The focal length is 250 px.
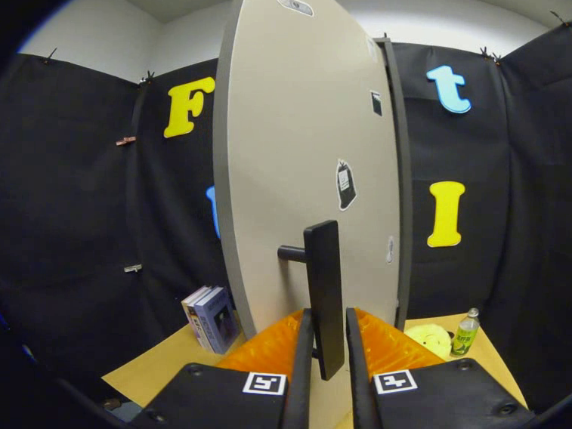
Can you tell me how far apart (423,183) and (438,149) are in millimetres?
181

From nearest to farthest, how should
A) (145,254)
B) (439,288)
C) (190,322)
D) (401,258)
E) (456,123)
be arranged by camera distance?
(401,258)
(190,322)
(456,123)
(439,288)
(145,254)

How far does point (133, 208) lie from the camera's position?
3.426 ft

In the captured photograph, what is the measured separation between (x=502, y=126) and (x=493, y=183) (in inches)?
12.61

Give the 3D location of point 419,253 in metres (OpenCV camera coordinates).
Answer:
(0.555, 0.196, 0.923)

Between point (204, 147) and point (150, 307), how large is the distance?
0.939 m

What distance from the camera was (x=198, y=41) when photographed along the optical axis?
0.989 meters

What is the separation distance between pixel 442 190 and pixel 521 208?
0.409 meters

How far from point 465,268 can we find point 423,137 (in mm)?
705

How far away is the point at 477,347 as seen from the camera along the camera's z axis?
49.7cm

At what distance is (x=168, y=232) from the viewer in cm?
106.3

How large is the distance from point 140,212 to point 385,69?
1.174 metres

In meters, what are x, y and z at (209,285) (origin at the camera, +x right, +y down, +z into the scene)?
(-0.364, 0.371, 1.074)

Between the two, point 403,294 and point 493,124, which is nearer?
point 403,294

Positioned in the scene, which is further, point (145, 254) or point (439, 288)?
point (145, 254)

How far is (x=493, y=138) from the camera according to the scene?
2.441ft

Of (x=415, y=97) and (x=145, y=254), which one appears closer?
(x=415, y=97)

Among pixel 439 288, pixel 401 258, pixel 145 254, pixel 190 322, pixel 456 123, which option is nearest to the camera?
pixel 401 258

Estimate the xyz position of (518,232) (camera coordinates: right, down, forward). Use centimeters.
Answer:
(99.7, 10.6, 72.2)

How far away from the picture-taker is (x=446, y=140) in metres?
0.811

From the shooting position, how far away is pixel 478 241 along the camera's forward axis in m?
0.847

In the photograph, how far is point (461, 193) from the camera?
836mm

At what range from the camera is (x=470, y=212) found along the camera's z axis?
2.751ft
